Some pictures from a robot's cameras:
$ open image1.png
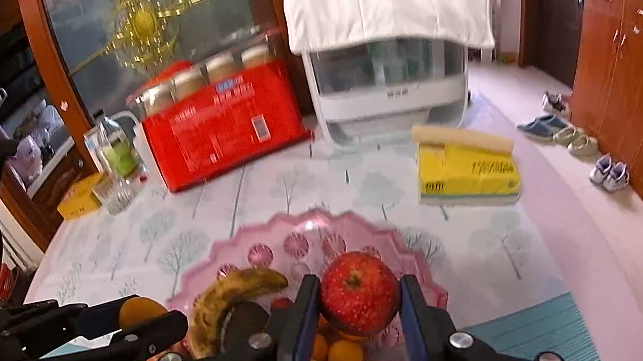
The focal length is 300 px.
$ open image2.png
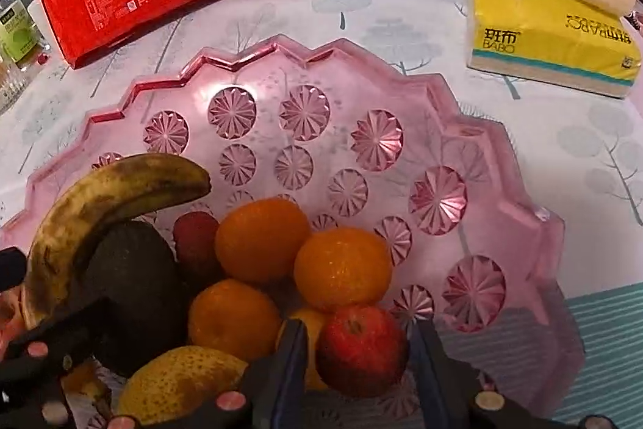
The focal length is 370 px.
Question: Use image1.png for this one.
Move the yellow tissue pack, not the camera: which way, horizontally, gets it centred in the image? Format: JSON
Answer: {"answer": "left"}

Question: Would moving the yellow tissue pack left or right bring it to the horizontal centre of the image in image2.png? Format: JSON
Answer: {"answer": "left"}

